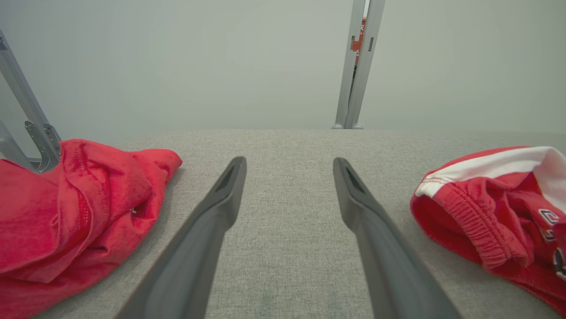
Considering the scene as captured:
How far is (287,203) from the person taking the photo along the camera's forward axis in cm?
23.4

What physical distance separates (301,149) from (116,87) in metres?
0.65

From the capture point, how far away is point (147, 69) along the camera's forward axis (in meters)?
0.61

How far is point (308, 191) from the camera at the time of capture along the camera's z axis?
0.25 meters

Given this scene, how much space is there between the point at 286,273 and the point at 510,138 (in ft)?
1.63

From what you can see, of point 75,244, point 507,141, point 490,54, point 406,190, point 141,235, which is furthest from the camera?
point 490,54

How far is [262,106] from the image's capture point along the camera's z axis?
2.214ft

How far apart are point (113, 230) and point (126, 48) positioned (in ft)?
2.04

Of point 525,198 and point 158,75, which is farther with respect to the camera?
point 158,75

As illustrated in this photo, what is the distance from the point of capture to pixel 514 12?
535 millimetres

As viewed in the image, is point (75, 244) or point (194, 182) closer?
point (75, 244)

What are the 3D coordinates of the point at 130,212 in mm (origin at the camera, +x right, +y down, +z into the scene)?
(-131, 52, 182)

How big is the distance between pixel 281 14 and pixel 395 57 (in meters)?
0.34

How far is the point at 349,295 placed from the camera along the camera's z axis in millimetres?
161

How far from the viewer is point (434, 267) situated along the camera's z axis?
0.582 feet

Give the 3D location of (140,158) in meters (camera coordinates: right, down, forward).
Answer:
(-0.152, 0.007, 0.229)

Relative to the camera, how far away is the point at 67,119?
69.1 cm

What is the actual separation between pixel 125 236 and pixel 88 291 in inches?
2.01

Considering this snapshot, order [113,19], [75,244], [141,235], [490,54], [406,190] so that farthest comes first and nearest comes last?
[490,54]
[113,19]
[406,190]
[141,235]
[75,244]

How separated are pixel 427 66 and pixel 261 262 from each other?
0.70m

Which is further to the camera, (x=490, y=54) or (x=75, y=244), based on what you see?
(x=490, y=54)

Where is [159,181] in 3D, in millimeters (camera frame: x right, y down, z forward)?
(-126, 29, 219)

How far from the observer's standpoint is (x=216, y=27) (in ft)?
1.83
